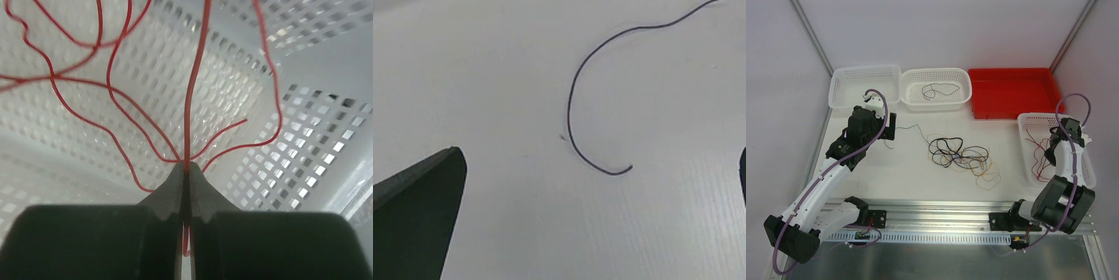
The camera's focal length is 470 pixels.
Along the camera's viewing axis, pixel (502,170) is 0.387 meters out.
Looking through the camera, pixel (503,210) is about 0.382 meters away.
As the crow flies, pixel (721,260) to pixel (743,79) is 0.140 meters.
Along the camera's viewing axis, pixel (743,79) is 0.363 meters out.
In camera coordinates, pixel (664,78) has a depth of 0.374 meters.
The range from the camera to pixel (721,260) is 0.347 meters.
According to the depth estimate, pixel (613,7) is 0.391 meters from the camera.
